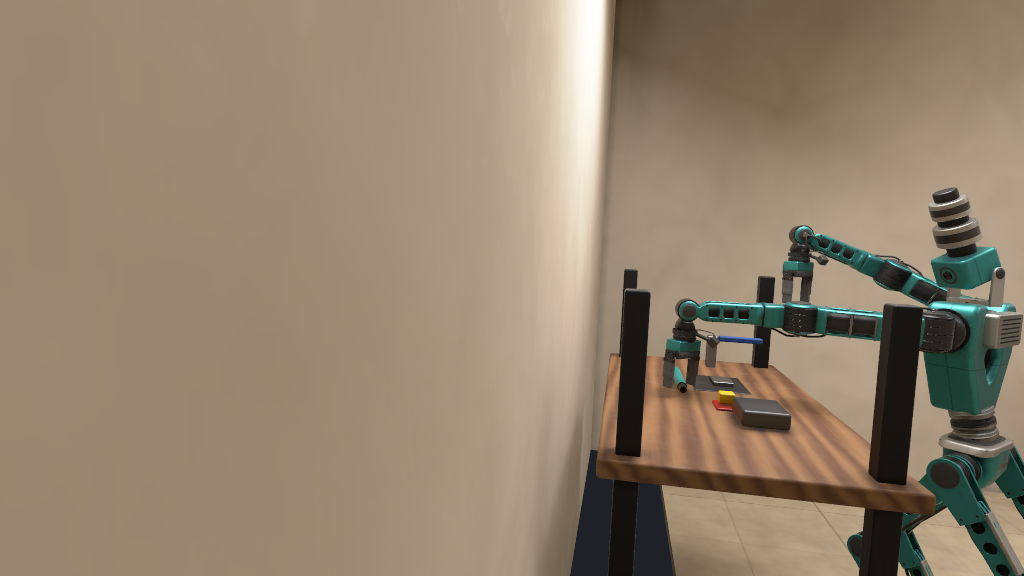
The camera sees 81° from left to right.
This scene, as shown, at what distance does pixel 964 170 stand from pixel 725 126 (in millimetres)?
1262

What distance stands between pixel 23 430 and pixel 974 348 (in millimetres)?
1892

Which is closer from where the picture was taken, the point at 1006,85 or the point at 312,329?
the point at 312,329

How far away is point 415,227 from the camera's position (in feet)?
1.229

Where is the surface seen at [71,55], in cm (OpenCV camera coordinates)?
(-10.2, -5.4, 13.9)

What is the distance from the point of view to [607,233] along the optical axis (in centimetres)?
360.0

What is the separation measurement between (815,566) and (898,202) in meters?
2.023

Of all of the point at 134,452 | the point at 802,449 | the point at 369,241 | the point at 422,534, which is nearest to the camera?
the point at 134,452

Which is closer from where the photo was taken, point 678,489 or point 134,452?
point 134,452

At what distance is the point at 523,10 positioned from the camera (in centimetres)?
68.7

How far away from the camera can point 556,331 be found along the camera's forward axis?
4.137ft

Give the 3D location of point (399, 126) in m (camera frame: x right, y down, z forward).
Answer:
(-0.063, -0.091, 0.339)

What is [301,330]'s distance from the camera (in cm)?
24.7

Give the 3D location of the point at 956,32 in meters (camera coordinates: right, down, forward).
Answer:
(2.360, -1.356, 3.197)

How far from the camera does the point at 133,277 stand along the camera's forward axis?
6.32 inches

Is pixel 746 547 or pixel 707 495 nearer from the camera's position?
pixel 746 547

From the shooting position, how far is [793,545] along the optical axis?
2.603 m

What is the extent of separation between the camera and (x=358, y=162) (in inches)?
11.43

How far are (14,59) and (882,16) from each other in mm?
4031

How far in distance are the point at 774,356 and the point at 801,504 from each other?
825 mm

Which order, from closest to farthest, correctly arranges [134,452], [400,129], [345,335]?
[134,452], [345,335], [400,129]

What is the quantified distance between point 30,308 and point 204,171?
0.220 ft

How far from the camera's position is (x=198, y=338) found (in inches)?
7.35
